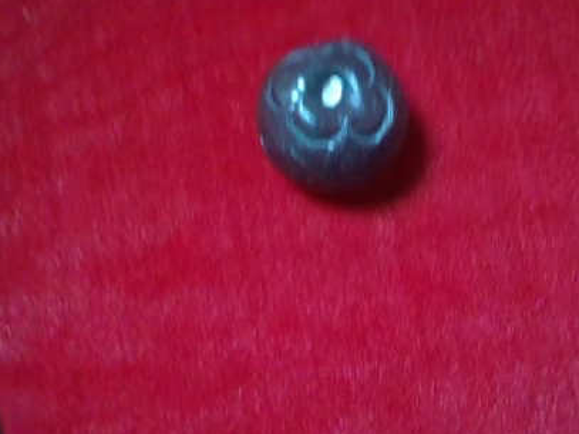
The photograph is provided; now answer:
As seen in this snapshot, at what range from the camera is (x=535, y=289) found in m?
0.353

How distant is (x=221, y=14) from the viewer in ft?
1.257

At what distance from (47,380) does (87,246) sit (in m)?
0.056

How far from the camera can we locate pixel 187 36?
1.251ft

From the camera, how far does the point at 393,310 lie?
13.85 inches

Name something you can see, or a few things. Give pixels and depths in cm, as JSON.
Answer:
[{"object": "ball", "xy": [333, 117], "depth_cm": 31.7}]

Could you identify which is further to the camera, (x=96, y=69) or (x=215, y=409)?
(x=96, y=69)

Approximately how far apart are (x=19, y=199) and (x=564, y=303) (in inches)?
9.03

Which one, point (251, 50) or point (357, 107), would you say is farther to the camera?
point (251, 50)

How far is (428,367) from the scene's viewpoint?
0.347m

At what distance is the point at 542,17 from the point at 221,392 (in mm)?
211

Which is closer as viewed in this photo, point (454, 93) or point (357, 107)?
point (357, 107)

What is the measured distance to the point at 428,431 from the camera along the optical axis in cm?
34.1

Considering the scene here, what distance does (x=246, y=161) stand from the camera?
1.206 ft

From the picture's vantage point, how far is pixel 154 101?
1.230ft

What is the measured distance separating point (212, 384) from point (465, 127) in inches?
5.95

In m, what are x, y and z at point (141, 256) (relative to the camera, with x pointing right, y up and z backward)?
(-0.061, -0.017, -0.360)

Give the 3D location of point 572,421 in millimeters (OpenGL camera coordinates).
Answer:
(113, -82, -341)
